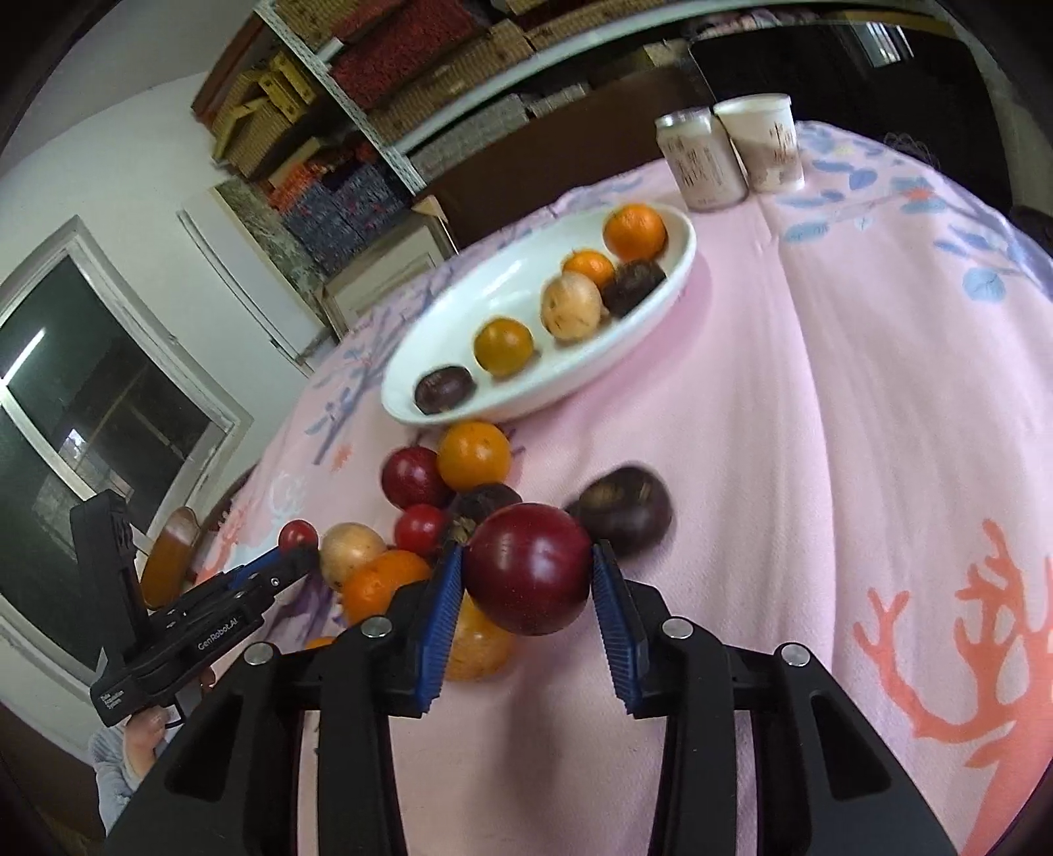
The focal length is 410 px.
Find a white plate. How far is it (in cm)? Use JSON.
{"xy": [506, 286], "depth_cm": 36.1}
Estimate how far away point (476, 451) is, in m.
0.191
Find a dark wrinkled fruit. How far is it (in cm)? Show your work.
Pixel: (444, 388)
Edges: (416, 404), (470, 374)
Size in pixels = √((470 − 416)² + (404 − 374)²) = 62 px
True size ≈ 4.1 cm
Distance from the camera = focal length × true size / size in pixels = 410 × 4.1 / 62 = 27.1 cm
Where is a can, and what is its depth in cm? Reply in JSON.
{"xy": [692, 137], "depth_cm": 23.9}
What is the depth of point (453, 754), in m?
0.124
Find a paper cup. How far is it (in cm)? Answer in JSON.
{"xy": [765, 137], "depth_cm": 20.9}
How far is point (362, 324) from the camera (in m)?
0.678
